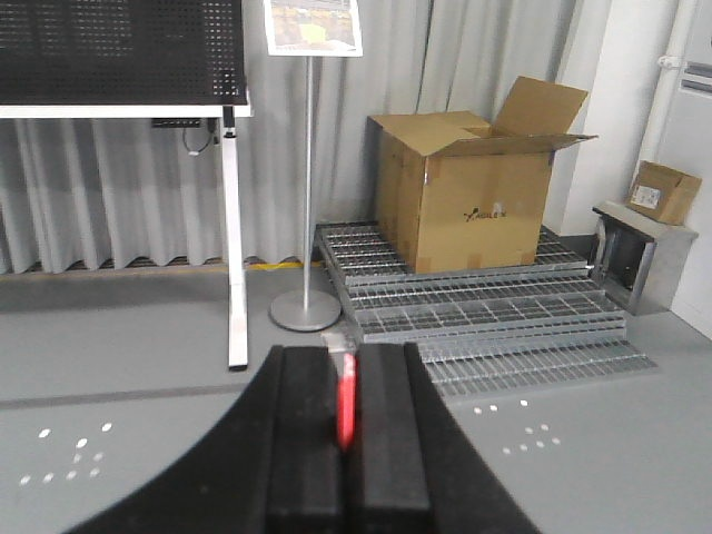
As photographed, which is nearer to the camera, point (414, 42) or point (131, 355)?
point (131, 355)

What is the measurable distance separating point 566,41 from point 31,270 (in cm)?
238.7

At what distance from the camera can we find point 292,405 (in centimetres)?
9.6

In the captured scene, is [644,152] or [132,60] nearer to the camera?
[132,60]

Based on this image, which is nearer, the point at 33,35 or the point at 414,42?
the point at 33,35

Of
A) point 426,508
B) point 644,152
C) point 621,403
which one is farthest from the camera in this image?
point 644,152

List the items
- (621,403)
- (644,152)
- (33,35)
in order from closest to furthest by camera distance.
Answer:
(33,35)
(621,403)
(644,152)

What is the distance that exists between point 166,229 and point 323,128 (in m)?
0.776

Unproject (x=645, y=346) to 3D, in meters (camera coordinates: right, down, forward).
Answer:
(1.095, 0.380, 2.004)

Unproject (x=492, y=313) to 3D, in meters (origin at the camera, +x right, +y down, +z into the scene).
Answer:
(0.517, 0.248, 1.909)

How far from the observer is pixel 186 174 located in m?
2.183

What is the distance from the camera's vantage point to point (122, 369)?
1747mm

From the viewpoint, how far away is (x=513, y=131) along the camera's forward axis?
2.158m

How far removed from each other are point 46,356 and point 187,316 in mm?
465

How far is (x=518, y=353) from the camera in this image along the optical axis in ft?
6.213

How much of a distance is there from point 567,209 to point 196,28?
1.890 meters

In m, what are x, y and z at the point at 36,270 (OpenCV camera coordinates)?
(-1.270, 0.121, 2.293)

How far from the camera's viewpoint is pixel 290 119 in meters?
2.202

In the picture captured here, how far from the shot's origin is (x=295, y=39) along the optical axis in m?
1.614

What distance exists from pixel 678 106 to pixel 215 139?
1.788m

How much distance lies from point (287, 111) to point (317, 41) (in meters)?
0.572

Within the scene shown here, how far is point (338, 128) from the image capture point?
237.4 centimetres

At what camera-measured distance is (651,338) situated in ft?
6.734
